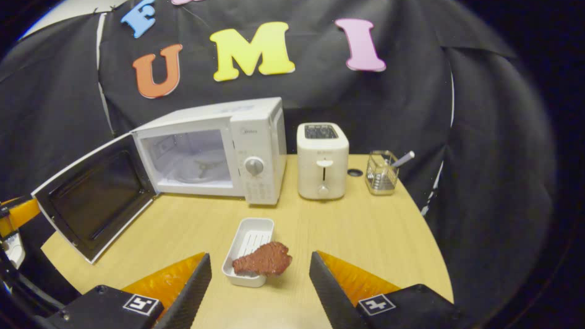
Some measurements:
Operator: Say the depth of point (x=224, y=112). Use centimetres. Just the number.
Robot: 46.2
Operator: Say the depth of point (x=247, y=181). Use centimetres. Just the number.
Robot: 45.0
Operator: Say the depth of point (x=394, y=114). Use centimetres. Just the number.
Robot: 76.4
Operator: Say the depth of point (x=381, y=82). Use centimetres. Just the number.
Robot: 71.3
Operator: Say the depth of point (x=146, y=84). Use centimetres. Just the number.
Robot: 69.8
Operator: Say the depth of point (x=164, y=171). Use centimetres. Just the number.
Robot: 53.9
